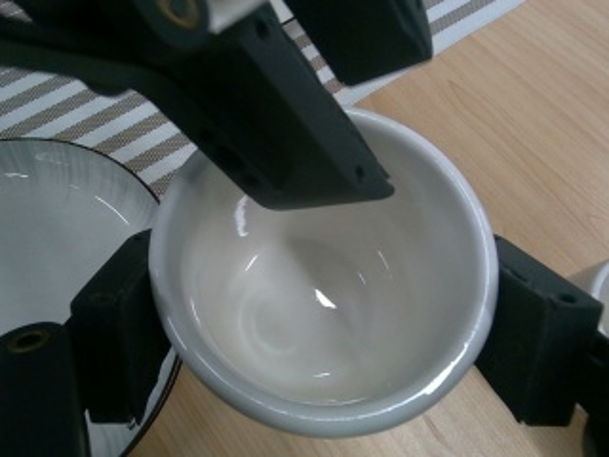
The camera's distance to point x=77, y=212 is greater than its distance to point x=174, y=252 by 148 mm.
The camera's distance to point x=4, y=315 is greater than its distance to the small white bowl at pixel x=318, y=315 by 106 mm.
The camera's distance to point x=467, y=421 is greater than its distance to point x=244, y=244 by 124 mm.
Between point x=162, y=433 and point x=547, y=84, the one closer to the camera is point x=162, y=433.
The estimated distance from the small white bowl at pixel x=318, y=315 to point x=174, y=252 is 37 mm.
